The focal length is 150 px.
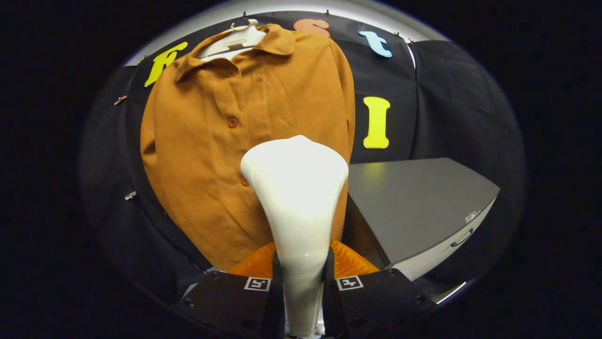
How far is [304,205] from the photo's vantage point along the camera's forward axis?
109 mm

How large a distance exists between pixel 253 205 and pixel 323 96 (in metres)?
0.228

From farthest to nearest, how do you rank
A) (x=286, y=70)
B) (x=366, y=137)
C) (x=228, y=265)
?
(x=366, y=137) → (x=228, y=265) → (x=286, y=70)

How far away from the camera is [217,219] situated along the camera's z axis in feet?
0.775

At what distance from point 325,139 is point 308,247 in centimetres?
18.0

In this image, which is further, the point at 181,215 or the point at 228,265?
the point at 228,265

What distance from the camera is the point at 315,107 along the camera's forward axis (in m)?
0.213

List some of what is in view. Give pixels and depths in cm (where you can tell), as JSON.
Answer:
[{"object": "grey table", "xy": [418, 202], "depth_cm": 21.8}, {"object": "brown shirt", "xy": [244, 136], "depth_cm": 20.8}, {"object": "garment steamer", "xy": [296, 197]}, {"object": "white hanger", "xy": [237, 40]}]

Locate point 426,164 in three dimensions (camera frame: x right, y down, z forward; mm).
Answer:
(381, -43, 372)

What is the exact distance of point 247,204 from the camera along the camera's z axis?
0.235 m

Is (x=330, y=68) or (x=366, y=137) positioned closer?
(x=330, y=68)

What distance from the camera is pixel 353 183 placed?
312 millimetres

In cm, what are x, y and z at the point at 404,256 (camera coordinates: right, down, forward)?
(11.5, 10.8, 12.7)

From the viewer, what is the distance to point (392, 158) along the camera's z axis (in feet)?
2.659

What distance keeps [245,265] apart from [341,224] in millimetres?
218

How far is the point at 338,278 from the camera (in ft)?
0.221

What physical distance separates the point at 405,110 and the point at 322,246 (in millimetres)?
942

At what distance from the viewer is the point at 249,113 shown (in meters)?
0.200
